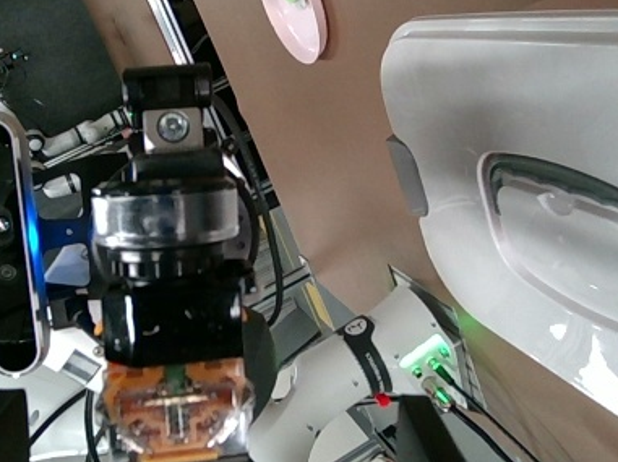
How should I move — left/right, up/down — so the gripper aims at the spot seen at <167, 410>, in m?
0.027 m to the left; 0.048 m down
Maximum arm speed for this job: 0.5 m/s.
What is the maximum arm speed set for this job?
0.5 m/s
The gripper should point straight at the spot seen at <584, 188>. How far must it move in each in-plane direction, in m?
0.174 m to the right; 0.038 m up
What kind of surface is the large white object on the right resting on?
It is resting on a plain brown tabletop.
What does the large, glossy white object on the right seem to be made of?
It seems to be made of smooth, shiny plastic.
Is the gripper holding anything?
No, the gripper does not appear to be holding anything.
